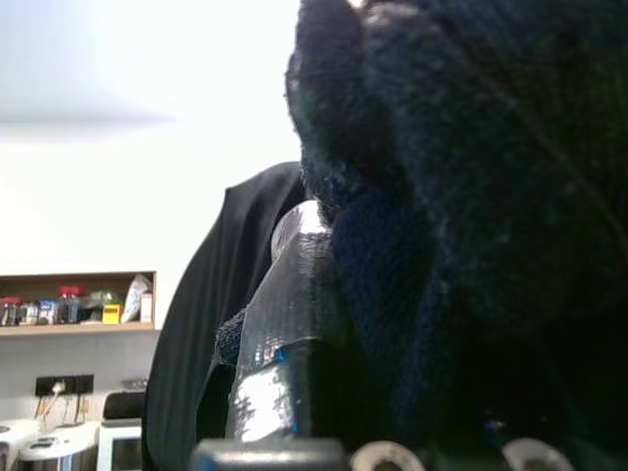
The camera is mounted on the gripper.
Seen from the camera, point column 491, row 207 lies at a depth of 6.5 centimetres.
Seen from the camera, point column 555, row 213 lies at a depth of 6.4 centimetres.
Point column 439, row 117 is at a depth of 6.4 centimetres.
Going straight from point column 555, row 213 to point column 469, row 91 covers 2.2 centimetres.
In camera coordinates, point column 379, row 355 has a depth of 6.0 centimetres.
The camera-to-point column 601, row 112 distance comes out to 6.1 centimetres.
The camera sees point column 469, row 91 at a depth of 6.3 centimetres.
